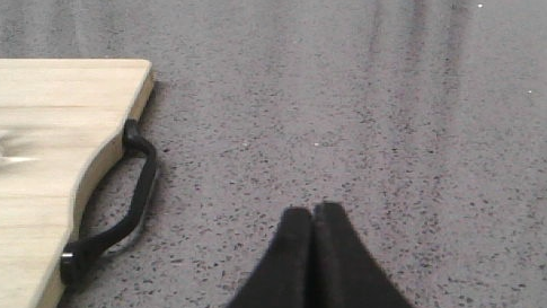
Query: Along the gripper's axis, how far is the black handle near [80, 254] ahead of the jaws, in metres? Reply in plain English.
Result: The axial distance from the jaws to the black handle near [80, 254] is 0.075 metres.
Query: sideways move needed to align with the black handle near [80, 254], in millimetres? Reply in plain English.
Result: The lateral shift required before the jaws line up with the black handle near [80, 254] is 88 millimetres to the left.
